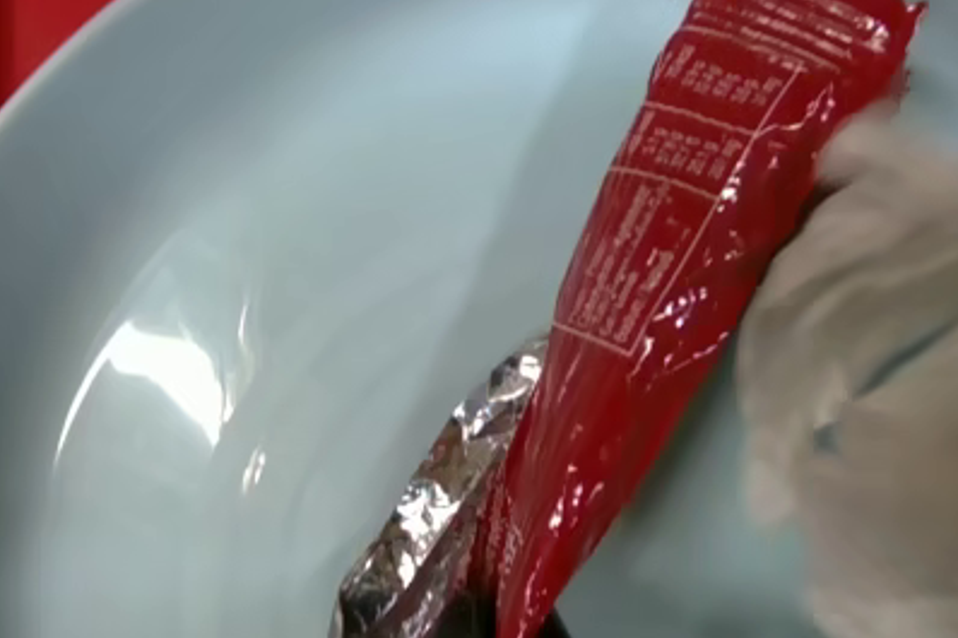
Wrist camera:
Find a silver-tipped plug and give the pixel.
This photo doesn't show any silver-tipped plug.
Point to the red sachet wrapper.
(x=663, y=282)
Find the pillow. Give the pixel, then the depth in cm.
I can't see the pillow here.
Locate a pale blue plate and estimate the distance from the camera (cm).
(x=97, y=379), 9.7 centimetres
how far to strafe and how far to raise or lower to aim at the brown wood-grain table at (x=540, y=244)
I can't see the brown wood-grain table here.
